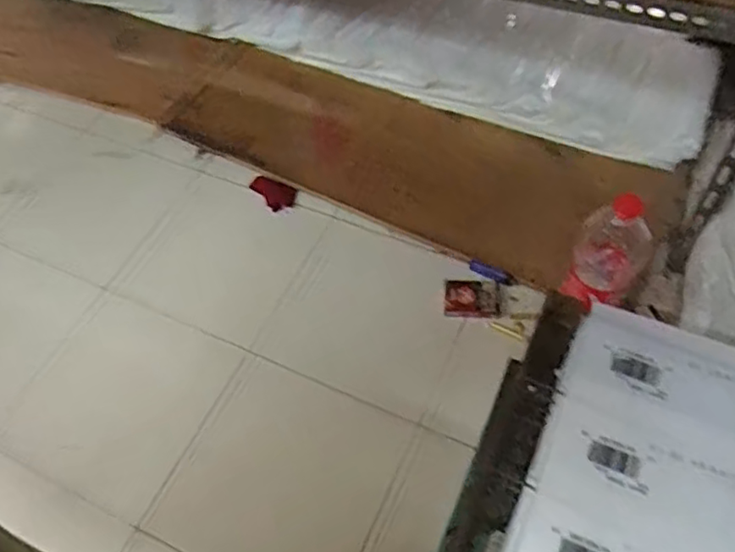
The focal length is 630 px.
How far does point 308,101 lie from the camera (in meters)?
1.284

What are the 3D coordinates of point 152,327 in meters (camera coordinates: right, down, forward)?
(-0.374, 0.089, 1.091)

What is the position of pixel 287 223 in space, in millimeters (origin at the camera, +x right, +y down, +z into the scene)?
(-151, -98, 1182)

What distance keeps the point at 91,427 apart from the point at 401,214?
0.696 m

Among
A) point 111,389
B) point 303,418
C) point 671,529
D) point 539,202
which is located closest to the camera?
point 671,529

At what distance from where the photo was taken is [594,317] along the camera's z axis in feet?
2.216

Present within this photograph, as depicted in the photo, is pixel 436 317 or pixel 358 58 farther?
pixel 358 58

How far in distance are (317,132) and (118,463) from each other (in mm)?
724

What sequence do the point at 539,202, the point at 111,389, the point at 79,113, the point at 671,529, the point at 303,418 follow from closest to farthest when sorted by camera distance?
the point at 671,529 → the point at 303,418 → the point at 111,389 → the point at 539,202 → the point at 79,113

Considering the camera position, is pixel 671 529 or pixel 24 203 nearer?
pixel 671 529

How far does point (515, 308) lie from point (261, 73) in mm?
773

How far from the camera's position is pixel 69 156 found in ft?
4.624

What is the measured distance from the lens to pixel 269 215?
1.186 metres

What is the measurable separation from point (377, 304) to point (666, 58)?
2.545ft

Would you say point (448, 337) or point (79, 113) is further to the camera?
point (79, 113)

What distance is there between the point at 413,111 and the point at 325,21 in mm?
263

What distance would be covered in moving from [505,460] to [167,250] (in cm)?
78.1

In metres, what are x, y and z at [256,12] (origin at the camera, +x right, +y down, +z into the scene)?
(-0.247, -0.590, 1.403)

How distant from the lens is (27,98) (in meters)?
1.423

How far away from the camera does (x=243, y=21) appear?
4.709ft

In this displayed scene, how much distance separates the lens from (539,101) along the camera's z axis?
1193 millimetres

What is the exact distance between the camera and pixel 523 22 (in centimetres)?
132.3

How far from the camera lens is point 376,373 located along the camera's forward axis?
109.2 cm
